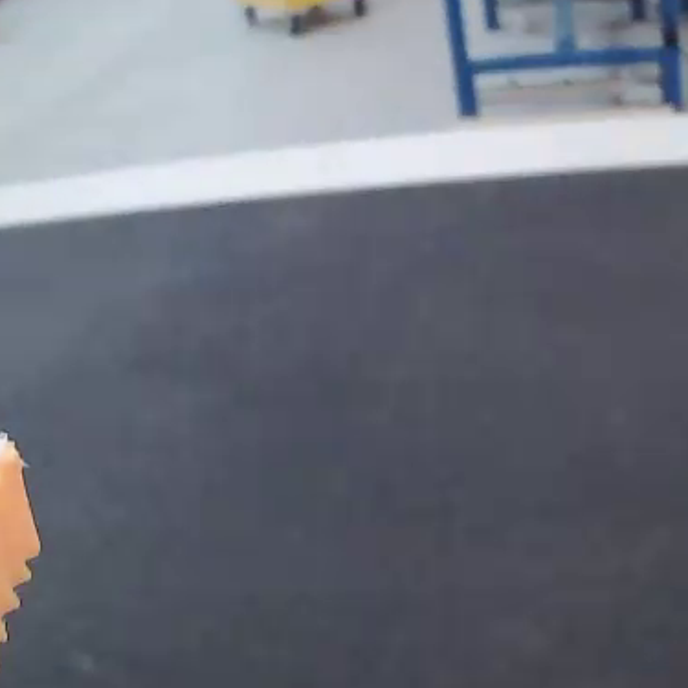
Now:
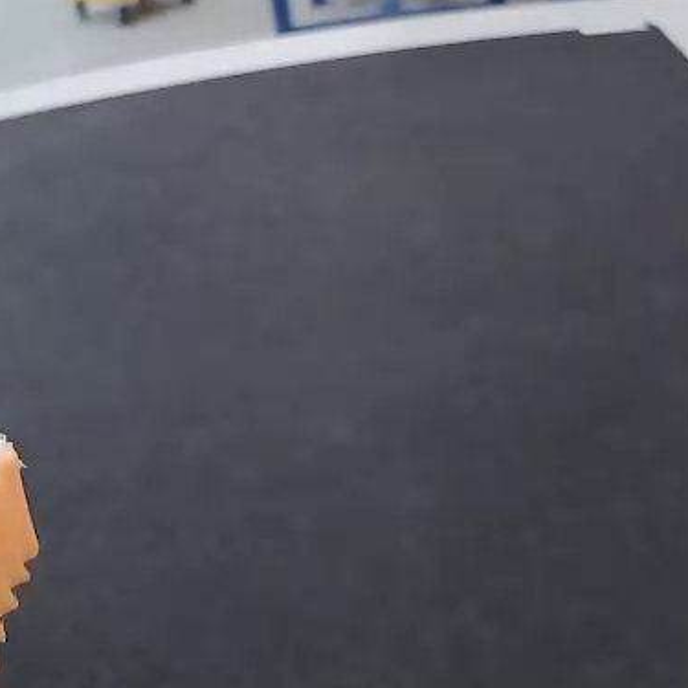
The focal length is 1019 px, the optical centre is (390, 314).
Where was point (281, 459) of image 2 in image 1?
[479, 657]
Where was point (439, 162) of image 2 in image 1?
[633, 321]
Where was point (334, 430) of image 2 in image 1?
[528, 631]
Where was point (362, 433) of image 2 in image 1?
[553, 637]
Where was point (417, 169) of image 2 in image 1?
[612, 328]
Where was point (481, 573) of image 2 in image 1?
out of view
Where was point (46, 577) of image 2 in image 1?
out of view
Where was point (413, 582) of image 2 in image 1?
out of view
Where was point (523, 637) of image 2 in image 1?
out of view
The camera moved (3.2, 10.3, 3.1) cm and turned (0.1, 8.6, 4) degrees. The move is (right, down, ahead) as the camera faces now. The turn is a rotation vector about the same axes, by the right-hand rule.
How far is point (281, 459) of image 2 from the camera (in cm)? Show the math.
Same point in image 1: (479, 657)
Lens distortion: too large to triangulate
Depth ≈ 43.2 cm
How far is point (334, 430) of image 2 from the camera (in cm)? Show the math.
Same point in image 1: (528, 631)
Lens distortion: too large to triangulate
Depth ≈ 44.4 cm
